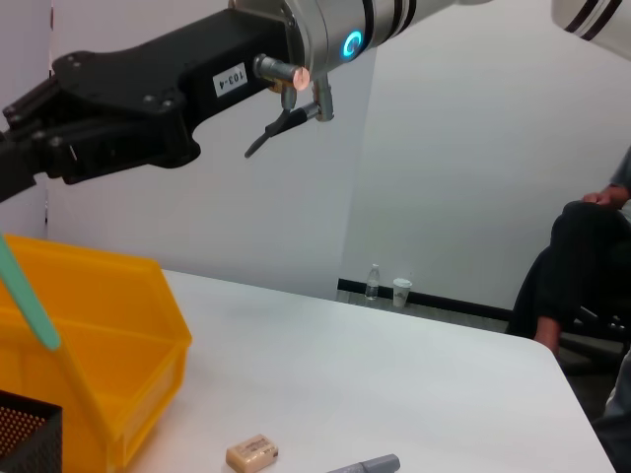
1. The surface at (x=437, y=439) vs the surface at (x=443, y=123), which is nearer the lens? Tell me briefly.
The surface at (x=437, y=439) is closer.
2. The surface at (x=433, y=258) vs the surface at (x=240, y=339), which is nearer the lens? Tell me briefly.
The surface at (x=240, y=339) is closer.
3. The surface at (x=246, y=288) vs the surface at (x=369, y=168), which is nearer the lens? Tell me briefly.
The surface at (x=246, y=288) is closer.
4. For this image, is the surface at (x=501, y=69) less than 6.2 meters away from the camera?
yes
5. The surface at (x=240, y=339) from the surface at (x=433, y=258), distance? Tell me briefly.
Roughly 2.34 meters in a straight line.
